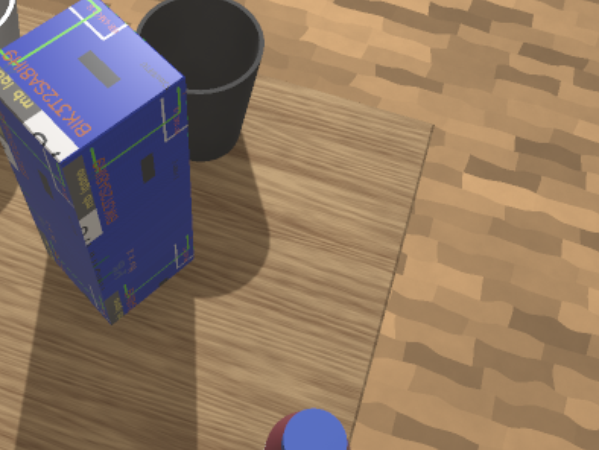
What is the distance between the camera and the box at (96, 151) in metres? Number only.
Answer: 0.346
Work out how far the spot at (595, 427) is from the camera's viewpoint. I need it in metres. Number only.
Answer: 1.176
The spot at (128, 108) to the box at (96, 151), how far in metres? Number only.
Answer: 0.023
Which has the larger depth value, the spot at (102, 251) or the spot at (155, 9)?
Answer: spot at (155, 9)
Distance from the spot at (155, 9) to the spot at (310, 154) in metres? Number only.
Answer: 0.153
